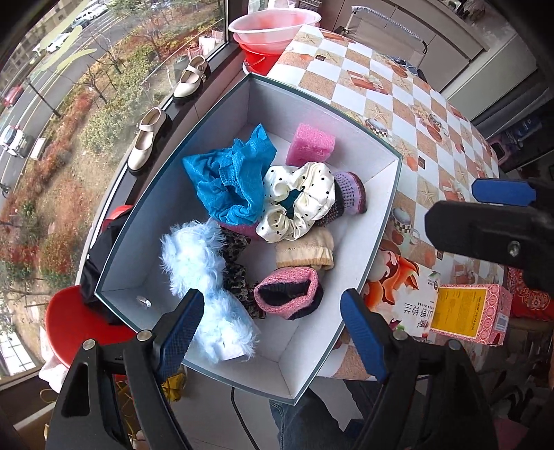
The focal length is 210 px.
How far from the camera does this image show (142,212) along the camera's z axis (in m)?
0.162

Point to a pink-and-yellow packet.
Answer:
(471, 311)

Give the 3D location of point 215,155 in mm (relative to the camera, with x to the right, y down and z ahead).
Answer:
(-53, -76, 185)

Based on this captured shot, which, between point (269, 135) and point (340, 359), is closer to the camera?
point (340, 359)

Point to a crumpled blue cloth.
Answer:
[228, 179]

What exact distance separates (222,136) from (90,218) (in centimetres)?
165.3

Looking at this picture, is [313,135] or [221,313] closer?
[221,313]

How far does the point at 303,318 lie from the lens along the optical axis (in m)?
0.249

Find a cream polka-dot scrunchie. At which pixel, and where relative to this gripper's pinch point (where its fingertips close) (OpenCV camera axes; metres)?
(298,200), offset (0.024, -0.067, 0.057)

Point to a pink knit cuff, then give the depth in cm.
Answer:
(288, 293), 20.5 cm

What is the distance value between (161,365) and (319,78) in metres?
0.459

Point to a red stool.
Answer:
(68, 322)

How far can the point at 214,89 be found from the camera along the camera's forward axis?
2.686 feet

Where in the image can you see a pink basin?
(273, 27)

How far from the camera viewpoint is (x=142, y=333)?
2.68 inches

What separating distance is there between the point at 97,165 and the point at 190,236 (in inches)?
76.80

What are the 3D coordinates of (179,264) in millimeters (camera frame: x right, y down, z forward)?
(-79, 24, 169)

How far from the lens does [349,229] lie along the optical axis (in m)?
0.258

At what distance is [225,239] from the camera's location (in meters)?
0.183

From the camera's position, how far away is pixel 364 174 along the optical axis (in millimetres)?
269

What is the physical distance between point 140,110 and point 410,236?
86.40 inches

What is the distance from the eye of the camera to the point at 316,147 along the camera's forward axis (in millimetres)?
224

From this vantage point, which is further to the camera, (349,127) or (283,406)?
(283,406)
